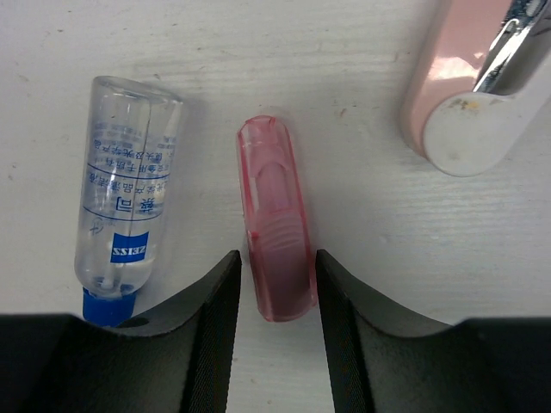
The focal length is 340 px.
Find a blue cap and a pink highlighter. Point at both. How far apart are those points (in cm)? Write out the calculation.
Blue cap: pixel (102, 311), depth ≈ 14.9 cm
Pink highlighter: pixel (281, 260), depth ≈ 13.8 cm
Gap in the image plane ≈ 8.4 cm
Depth gap = 14.9 - 13.8 = 1.1 cm
Distance = √(gap in the image plane² + depth gap²) = √(8.4² + 1.1²) = 8.5 cm
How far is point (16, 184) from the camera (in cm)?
16.5
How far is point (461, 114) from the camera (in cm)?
10.1
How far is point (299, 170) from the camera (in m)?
0.141
